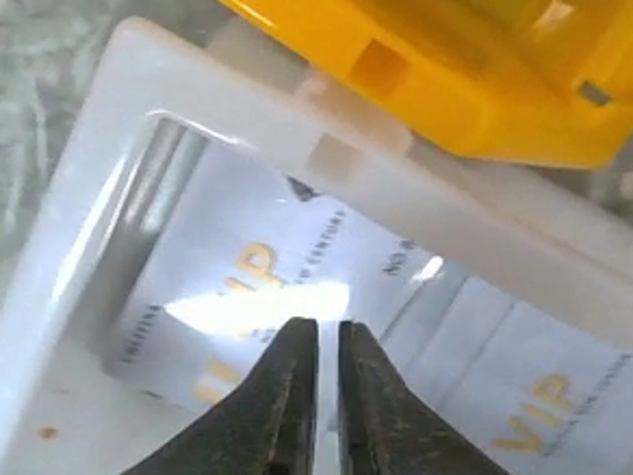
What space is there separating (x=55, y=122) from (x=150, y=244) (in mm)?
37

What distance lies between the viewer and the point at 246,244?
0.199 metres

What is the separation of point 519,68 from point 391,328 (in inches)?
3.22

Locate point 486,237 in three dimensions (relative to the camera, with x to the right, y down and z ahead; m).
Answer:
(0.026, 0.000, 0.127)

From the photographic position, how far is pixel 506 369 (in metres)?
0.222

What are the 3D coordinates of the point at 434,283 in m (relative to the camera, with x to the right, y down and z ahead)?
(0.028, 0.011, 0.204)

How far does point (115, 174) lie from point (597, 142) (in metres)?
0.084

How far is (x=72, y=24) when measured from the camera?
0.636 feet

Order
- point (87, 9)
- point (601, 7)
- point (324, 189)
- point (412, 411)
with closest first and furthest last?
point (412, 411)
point (324, 189)
point (601, 7)
point (87, 9)

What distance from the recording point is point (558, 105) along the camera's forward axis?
5.61 inches

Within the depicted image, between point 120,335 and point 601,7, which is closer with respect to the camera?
point 601,7

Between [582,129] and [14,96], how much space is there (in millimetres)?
132

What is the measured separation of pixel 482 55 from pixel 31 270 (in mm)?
81

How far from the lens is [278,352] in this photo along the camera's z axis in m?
0.124

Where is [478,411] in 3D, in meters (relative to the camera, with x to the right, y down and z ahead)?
(0.043, 0.046, 0.227)

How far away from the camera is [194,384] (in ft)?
0.718

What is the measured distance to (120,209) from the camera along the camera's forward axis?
12.7 cm

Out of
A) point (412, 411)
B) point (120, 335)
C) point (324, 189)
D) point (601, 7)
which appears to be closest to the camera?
point (412, 411)

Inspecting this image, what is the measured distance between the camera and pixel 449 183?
0.124 meters

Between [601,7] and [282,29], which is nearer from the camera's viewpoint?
[282,29]

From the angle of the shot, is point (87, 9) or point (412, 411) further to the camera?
point (87, 9)

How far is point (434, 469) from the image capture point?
3.27 inches

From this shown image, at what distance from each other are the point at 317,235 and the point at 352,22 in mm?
89
